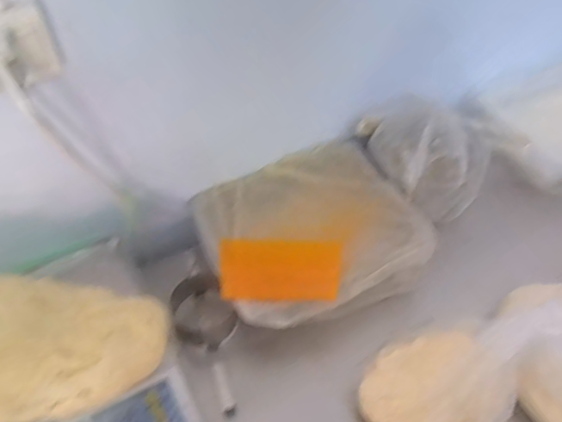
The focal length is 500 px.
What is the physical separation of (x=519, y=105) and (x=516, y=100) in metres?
0.012

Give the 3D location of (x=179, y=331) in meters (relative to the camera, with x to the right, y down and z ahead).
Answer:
(-0.156, 0.185, 0.762)

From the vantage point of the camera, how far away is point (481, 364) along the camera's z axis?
0.646 metres

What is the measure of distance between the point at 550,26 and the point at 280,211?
2.300 ft

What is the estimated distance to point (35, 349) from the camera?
0.563 metres

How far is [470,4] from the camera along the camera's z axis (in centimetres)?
106.6

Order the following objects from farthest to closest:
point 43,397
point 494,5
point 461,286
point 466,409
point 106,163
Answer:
point 494,5
point 461,286
point 106,163
point 466,409
point 43,397

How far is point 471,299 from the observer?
780mm

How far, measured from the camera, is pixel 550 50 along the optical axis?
3.414 feet

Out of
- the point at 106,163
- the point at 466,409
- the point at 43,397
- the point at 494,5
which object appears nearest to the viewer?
the point at 43,397

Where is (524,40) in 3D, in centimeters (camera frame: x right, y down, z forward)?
(50.3, -35.4, 105.2)

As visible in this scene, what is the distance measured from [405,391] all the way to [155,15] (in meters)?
0.875

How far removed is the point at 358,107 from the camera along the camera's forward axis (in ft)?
3.732

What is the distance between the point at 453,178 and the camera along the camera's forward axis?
825 mm

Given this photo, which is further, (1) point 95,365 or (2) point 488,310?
(2) point 488,310

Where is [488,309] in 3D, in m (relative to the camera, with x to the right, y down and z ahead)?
(0.314, 0.150, 0.770)

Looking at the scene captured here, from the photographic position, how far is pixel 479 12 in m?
1.068

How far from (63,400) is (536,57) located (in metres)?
1.061

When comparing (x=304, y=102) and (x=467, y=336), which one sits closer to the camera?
(x=467, y=336)

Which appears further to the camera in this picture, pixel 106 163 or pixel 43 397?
pixel 106 163

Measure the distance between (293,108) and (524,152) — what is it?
0.482m

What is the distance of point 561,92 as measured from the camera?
3.423 feet
